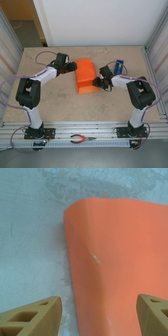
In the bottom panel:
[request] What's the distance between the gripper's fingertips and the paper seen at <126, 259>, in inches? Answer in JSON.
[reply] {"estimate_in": 2.6}
